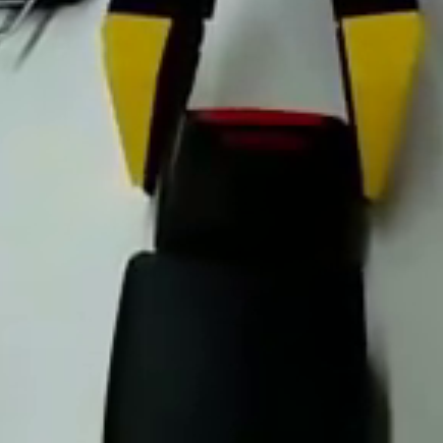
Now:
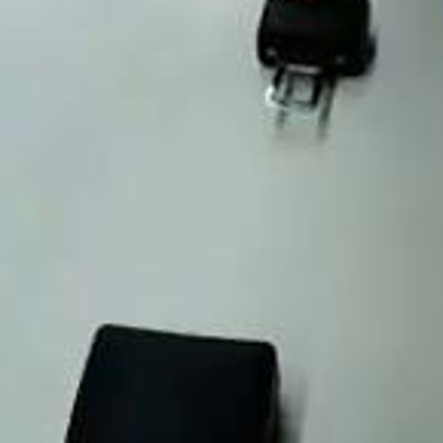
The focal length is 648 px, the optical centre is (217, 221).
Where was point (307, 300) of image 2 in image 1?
out of view
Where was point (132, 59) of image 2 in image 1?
out of view
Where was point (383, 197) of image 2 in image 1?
[67, 110]
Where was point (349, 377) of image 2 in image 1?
out of view
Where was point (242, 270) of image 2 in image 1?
out of view
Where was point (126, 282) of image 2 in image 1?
out of view
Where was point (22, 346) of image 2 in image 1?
out of view
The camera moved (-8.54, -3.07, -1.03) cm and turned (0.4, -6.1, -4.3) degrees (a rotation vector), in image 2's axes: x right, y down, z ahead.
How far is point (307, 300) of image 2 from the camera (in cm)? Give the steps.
In image 1: out of view, so can't triangulate
Estimated depth: about 20.3 cm
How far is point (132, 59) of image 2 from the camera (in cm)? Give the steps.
In image 1: out of view, so can't triangulate
Estimated depth: about 30.1 cm
